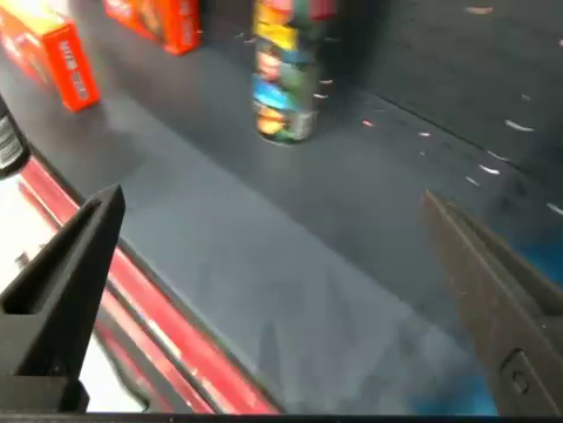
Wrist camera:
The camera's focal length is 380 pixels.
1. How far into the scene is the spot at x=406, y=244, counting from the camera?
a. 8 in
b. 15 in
b
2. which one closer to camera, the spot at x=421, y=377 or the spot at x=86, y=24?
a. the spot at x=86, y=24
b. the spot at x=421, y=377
b
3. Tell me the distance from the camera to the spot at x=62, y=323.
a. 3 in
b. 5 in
a
